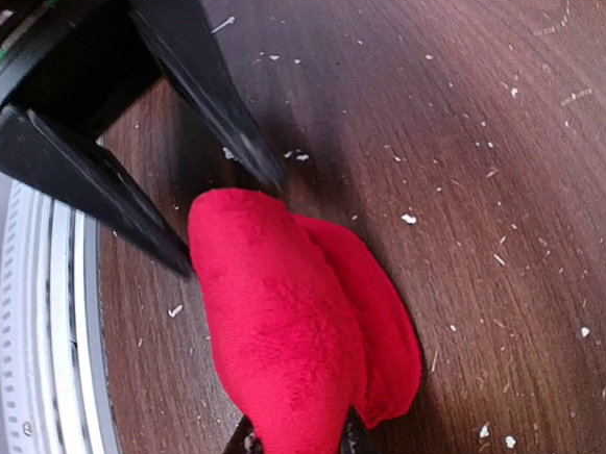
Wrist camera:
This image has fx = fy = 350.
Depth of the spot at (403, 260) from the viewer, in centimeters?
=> Estimated at 11.5 centimeters.
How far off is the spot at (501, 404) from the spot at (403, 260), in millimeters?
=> Roughly 58 millimeters.
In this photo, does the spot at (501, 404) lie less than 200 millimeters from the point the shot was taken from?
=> yes
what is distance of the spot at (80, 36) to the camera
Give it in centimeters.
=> It's about 8.2 centimeters away.
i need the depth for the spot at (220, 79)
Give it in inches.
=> Somewhere near 3.7 inches.
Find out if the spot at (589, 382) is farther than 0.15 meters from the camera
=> no
